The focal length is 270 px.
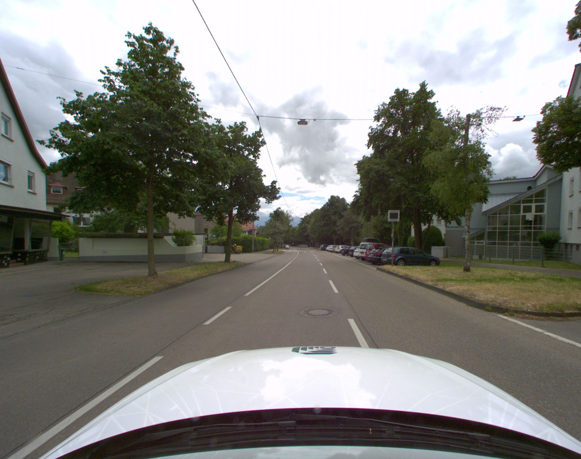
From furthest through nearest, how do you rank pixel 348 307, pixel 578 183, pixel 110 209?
pixel 578 183
pixel 110 209
pixel 348 307

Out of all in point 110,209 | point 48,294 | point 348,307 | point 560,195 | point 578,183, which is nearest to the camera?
point 348,307

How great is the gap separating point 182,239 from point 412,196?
18.7m

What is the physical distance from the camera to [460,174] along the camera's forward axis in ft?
37.7

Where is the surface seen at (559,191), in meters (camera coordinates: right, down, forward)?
(24.77, -3.49, 23.15)

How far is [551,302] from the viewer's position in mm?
5320

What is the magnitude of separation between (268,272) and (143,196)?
277 inches

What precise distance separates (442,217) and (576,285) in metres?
19.5

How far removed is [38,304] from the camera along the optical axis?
7157 mm

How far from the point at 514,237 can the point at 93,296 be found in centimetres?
3271

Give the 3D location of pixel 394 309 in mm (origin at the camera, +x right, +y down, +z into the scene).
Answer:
(2429, 1828, 5990)

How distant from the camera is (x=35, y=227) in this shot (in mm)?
18581

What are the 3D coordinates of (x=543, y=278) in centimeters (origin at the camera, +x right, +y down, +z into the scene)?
(1019, 195, 1000)

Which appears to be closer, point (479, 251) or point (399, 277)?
point (399, 277)

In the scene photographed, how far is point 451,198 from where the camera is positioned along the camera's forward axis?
12.1 m

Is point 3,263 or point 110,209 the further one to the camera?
point 3,263

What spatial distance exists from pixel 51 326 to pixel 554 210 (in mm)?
34378

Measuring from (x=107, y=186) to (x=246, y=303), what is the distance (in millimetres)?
7745

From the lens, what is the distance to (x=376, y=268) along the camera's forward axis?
1616 cm

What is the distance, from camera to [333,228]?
68810 mm

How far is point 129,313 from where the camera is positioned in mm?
6478

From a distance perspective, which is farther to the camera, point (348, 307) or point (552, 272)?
point (552, 272)

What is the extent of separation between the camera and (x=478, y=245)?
29.8m
